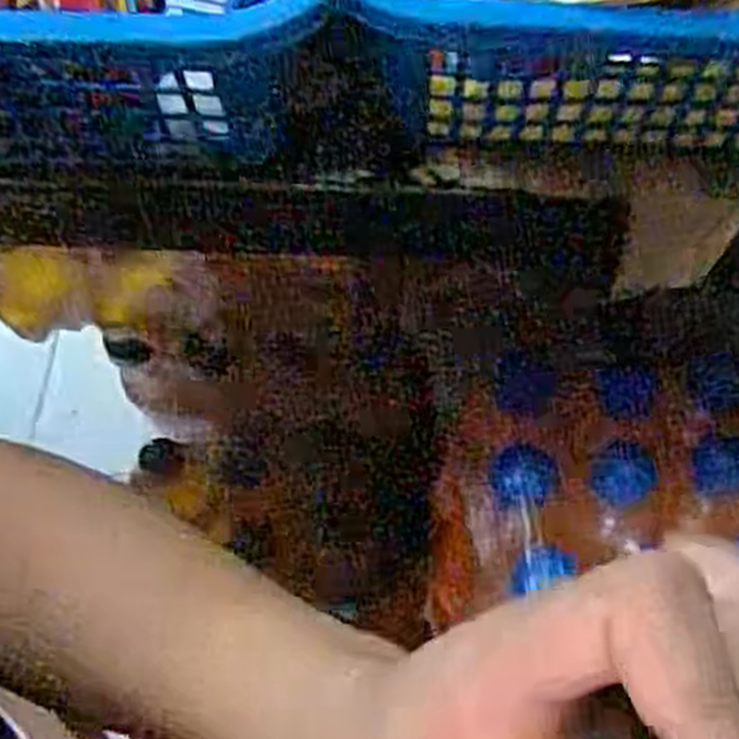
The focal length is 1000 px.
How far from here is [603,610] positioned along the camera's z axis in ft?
0.46

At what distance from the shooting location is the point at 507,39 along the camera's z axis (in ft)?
0.92

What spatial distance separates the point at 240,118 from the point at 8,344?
14.28 inches

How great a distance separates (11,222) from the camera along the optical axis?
0.36 metres

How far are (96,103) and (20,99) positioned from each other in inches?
0.83

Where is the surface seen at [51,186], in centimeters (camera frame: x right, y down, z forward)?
(-10.4, -6.1, 34.0)

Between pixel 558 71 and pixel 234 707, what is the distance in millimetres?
199

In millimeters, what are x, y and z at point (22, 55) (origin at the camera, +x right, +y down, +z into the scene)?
(-91, -83, 272)

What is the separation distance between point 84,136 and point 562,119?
5.92 inches

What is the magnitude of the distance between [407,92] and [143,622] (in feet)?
0.57

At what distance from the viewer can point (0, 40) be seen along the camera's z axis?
0.26 meters

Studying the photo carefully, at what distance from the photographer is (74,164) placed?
0.33 metres

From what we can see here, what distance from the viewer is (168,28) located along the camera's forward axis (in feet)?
0.84

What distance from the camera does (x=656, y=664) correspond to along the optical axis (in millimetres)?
134

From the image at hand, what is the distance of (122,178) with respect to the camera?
335 mm

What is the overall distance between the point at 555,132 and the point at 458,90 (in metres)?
0.04

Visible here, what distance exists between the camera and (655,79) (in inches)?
11.83

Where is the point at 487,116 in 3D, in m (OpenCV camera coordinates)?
(0.039, -0.083, 0.324)
